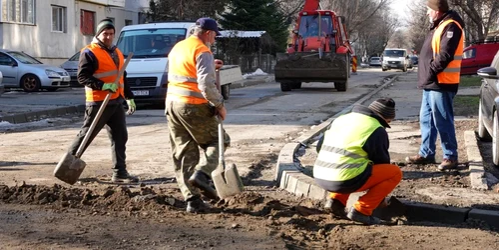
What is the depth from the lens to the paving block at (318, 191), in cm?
697.7
